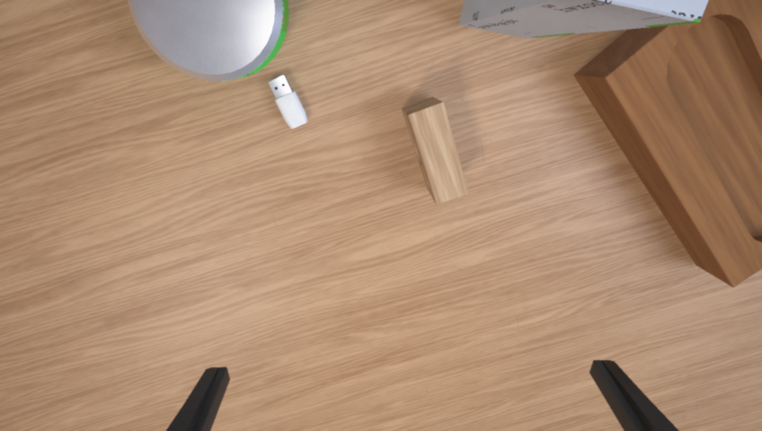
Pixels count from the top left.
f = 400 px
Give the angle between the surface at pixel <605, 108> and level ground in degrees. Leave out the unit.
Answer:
90
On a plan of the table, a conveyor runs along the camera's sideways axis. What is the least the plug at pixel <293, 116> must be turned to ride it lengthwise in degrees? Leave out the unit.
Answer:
67
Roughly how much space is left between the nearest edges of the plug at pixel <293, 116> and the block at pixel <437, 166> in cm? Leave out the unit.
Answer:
6.7
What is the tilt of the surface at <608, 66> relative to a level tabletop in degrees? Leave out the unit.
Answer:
90
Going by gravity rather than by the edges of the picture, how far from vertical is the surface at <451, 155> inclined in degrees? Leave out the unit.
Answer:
90
